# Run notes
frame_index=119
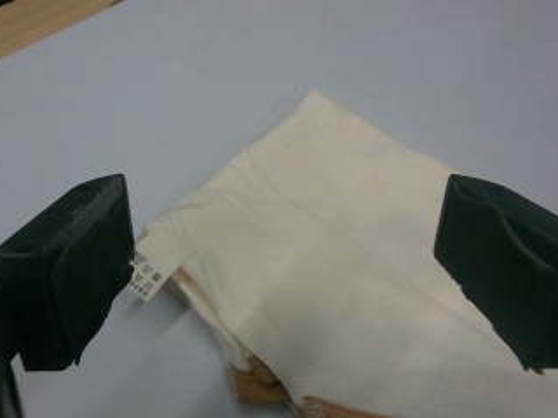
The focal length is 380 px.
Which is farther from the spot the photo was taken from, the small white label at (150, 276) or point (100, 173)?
Point (100, 173)

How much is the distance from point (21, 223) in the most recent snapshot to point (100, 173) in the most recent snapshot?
Roughly 4 centimeters

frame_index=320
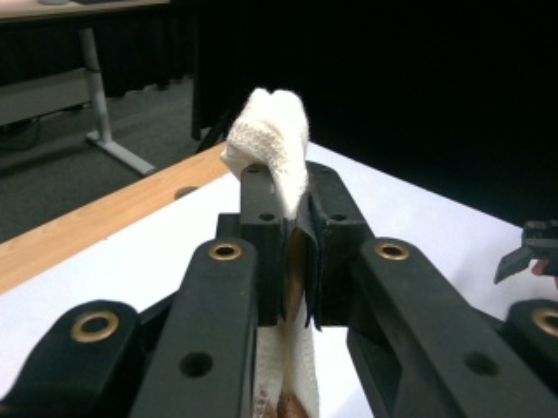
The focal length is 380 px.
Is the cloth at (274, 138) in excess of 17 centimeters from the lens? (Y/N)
N

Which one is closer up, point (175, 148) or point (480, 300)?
Point (480, 300)

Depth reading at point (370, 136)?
Roughly 107 centimeters

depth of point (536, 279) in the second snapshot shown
Roughly 46 centimeters

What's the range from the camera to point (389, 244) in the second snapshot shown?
Roughly 8 centimeters

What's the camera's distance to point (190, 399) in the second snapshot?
Roughly 5 centimeters

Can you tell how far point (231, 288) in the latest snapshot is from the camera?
Roughly 7 centimeters

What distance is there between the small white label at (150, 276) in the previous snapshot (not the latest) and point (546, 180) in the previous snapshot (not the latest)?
Roughly 21 centimeters

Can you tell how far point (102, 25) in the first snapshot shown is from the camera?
Roughly 27 centimeters

